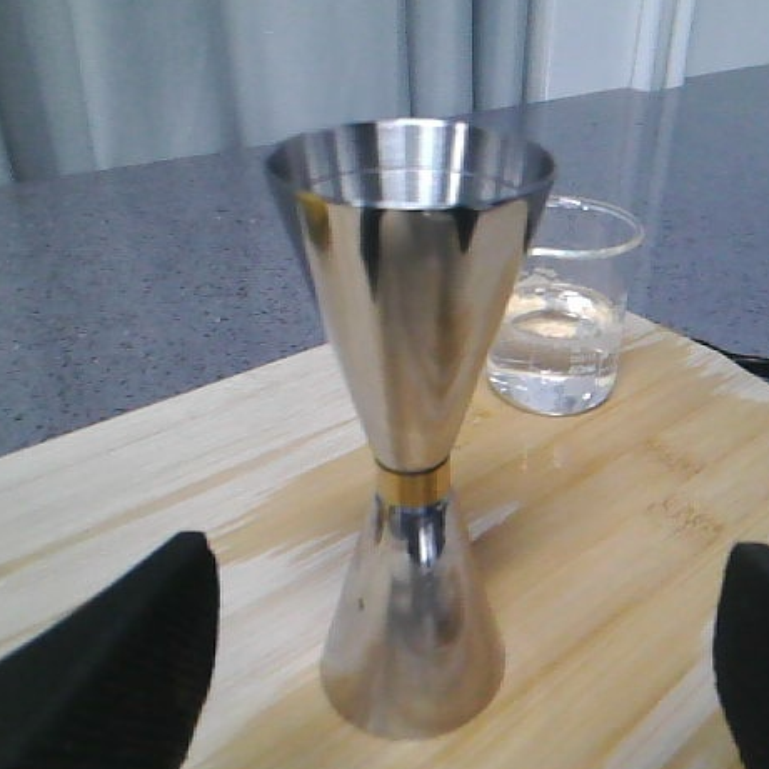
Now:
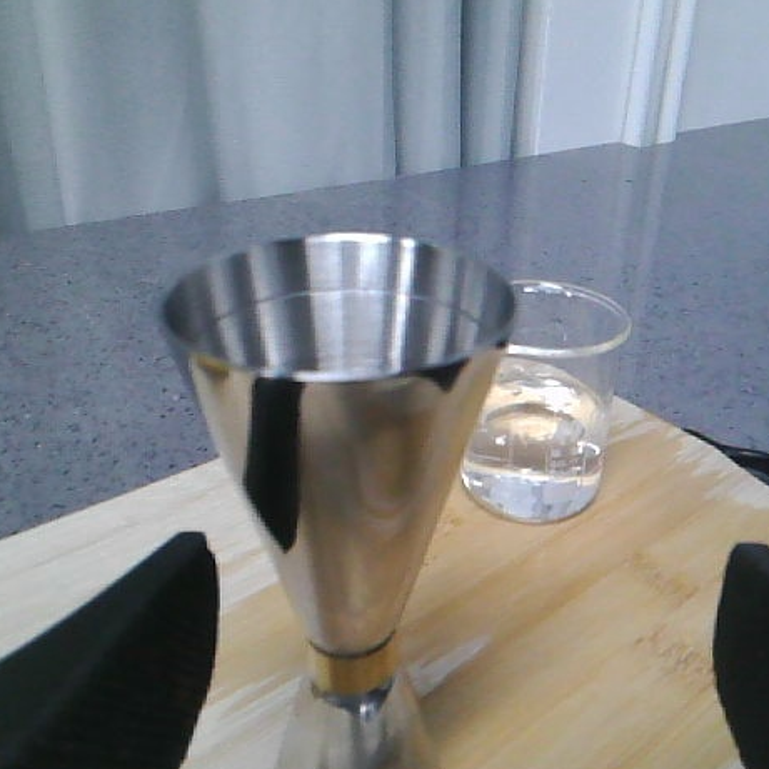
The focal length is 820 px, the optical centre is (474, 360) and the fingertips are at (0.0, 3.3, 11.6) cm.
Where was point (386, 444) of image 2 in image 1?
[446, 271]
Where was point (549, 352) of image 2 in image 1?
[569, 254]
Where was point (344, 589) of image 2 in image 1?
[412, 406]
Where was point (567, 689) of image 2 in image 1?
[590, 542]
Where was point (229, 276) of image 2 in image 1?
[320, 147]
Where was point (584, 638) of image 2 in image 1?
[604, 503]
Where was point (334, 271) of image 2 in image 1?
[399, 151]
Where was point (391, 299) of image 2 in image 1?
[445, 176]
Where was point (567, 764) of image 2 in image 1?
[592, 597]
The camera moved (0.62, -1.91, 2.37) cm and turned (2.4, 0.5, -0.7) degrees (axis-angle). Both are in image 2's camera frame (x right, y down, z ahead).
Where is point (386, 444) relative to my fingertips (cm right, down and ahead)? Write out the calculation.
Same point in image 1: (446, 271)
Lens distortion: small
Without the rotation = (446, 271) rotated by (-2.4, -0.5, 0.7) degrees = (440, 305)
Disparity in y = 305 - 444 = -139 px
Pixels from centre = 305 - 360 = -55 px
Depth = (focal length × move down - pixels from centre × move ahead) / disparity = (820 × (-1.91) - (-55) × 2.37) / (-139) = (-1566.2 - (-130.35)) / (-139) = -1435.85 / (-139) = 10.3 cm
Right of the camera = (x - centre x) × depth / focal length = (386 - 474) × 10.3 / 820 = -1.1 cm
Down from the camera = (y - centre y) × depth / focal length = (444 - 360) × 10.3 / 820 = 1.1 cm
From the fingertips = (right, down, depth) - fingertips = (-1.1, 1.1, 10.3) - (0.0, 3.3, 11.6) = (-1.1, -2.2, -1.3) cm
Between the fingers? no
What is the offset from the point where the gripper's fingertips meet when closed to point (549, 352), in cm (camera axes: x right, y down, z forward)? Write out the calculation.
Same point in image 1: (569, 254)
Lens distortion: small
Without the rotation = (569, 254) rotated by (-2.4, -0.5, 0.7) degrees = (562, 290)
Disparity in y = 290 - 352 = -62 px
Pixels from centre = 290 - 360 = -70 px
Depth = (focal length × move down - pixels from centre × move ahead) / disparity = (820 × (-1.91) - (-70) × 2.37) / (-62) = (-1566.2 - (-165.9)) / (-62) = -1400.3 / (-62) = 22.6 cm
Right of the camera = (x - centre x) × depth / focal length = (549 - 474) × 22.6 / 820 = 2.1 cm
Down from the camera = (y - centre y) × depth / focal length = (352 - 360) × 22.6 / 820 = -0.2 cm
From the fingertips = (right, down, depth) - fingertips = (2.1, -0.2, 22.6) - (0.0, 3.3, 11.6) = (2.1, -3.5, 11.0) cm
Between the fingers? no
